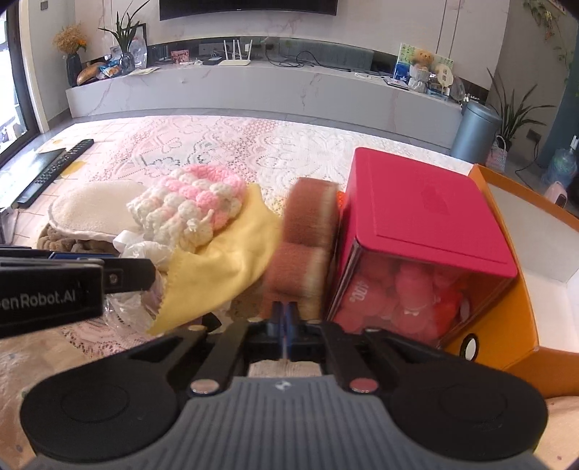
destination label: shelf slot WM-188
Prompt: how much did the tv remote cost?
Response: can't tell from the photo

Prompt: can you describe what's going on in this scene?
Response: a black gripper is reaching toward a cluttered table with a patterned cover, where there's a fluffy pink and white item, a piece of fabric, some boxes and a remote. behind it is a long low ledge along the wall with plants and small decorations, and part of a dark screen shows above it.

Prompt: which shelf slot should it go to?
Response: WM-188

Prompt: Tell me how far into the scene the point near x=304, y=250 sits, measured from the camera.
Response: Roughly 0.17 meters

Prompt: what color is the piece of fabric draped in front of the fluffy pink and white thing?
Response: pale yellow

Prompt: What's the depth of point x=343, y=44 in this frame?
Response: Roughly 1.36 meters

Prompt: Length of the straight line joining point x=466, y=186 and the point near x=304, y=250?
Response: Roughly 0.15 meters

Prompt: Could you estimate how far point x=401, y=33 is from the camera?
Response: Roughly 1.19 meters

